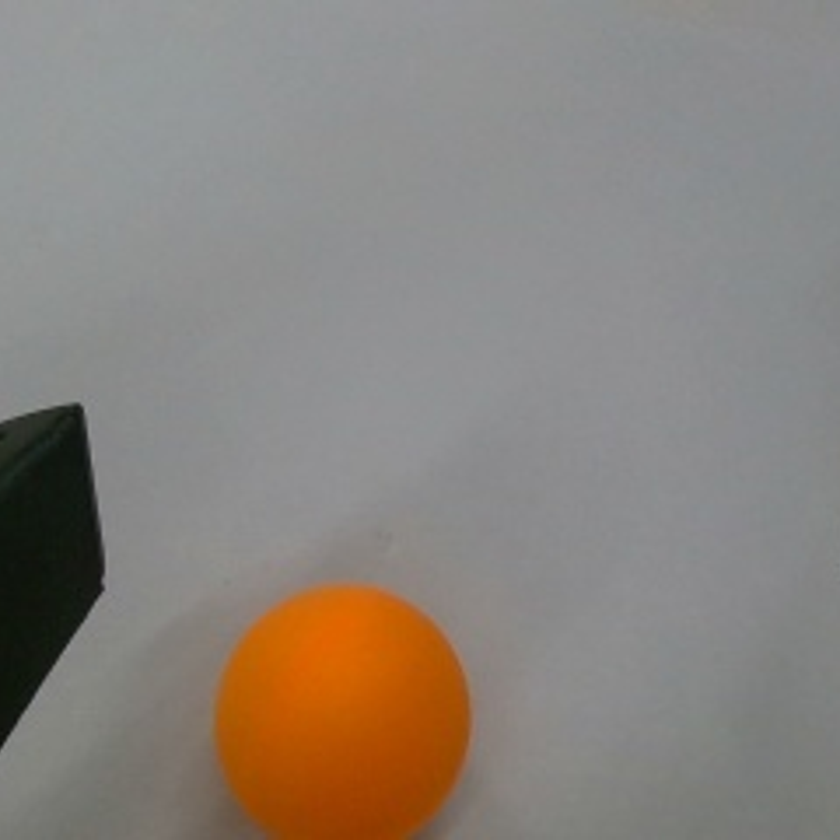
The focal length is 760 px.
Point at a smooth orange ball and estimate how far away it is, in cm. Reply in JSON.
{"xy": [344, 694], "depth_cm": 10.9}
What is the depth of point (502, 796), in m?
0.138
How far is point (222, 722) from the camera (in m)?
0.113
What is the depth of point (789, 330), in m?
0.218
